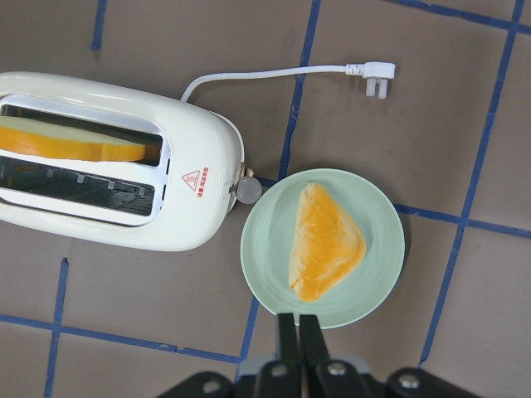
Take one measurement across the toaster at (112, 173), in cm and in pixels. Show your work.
Actual span ≈ 12.9 cm
Edges: (100, 241), (129, 89)
Apparent span = √((129 - 100)² + (241 - 89)²) = 155 px
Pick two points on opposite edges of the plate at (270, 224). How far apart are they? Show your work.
Actual span ≈ 19.9 cm
Edges: (246, 223), (400, 270)
Apparent span = √((400 - 246)² + (270 - 223)²) = 161 px
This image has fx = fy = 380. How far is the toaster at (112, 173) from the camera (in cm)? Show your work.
Distance from the camera = focal length · actual span / apparent span = 380 · 12.9 / 155 = 31.6 cm
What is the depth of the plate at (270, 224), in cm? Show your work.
Distance from the camera = focal length · actual span / apparent span = 380 · 19.9 / 161 = 47.0 cm
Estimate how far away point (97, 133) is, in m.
0.31
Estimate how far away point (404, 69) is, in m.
0.46
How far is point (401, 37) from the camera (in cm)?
45.7
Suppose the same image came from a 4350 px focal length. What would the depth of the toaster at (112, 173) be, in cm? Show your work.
Distance from the camera = focal length · actual span / apparent span = 4350 · 12.9 / 155 = 362.0 cm
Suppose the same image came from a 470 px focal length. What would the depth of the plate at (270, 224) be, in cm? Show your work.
Distance from the camera = focal length · actual span / apparent span = 470 · 19.9 / 161 = 58.1 cm
